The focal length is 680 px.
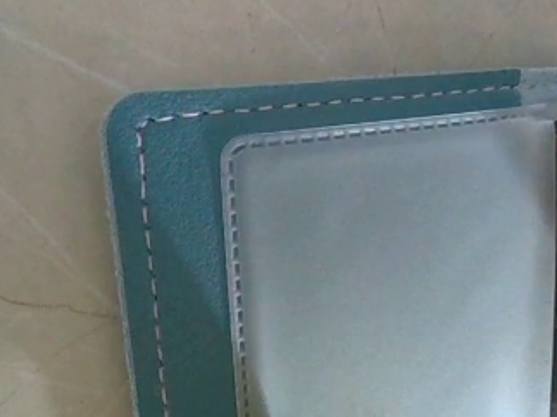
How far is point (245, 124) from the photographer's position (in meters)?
0.086

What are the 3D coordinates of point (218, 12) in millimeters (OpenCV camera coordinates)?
(-8, -25, 87)

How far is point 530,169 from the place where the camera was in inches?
4.07

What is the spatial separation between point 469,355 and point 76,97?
0.068 meters

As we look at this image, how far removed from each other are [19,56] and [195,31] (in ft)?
0.070

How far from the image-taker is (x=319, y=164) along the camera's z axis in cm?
9.1

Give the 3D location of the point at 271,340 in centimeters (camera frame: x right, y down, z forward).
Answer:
(-0.1, 1.8, 9.2)

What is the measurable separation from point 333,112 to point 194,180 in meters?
0.021

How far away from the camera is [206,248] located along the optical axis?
8.6 cm

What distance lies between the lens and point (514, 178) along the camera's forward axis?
103 mm

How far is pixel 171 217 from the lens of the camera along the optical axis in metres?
0.084

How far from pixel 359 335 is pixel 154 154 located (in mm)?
39

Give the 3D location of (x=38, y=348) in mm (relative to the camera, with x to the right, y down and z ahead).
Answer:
(-30, 17, 84)

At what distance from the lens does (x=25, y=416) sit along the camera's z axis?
0.084 metres

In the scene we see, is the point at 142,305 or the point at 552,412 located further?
the point at 552,412

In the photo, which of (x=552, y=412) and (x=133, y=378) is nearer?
(x=133, y=378)

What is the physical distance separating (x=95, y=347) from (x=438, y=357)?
0.051 metres

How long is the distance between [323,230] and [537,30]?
49 mm

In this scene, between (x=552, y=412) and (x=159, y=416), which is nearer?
(x=159, y=416)

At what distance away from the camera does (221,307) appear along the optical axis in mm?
88

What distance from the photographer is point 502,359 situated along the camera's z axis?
106 millimetres
